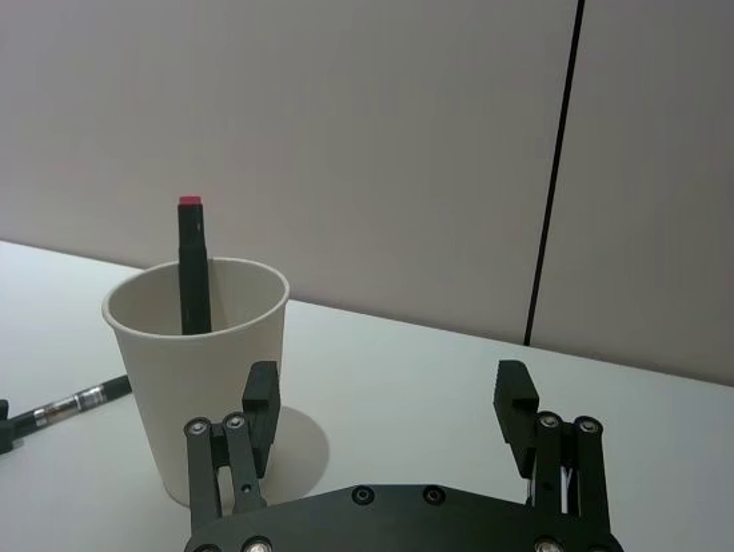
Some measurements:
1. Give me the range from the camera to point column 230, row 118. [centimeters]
45.0 cm
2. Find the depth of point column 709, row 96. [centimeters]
32.7 cm
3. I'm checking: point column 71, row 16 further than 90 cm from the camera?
no
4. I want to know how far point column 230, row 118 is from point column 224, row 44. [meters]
0.059 m
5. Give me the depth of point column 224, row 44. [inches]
16.7 in
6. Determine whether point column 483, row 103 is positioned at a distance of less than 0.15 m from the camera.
no
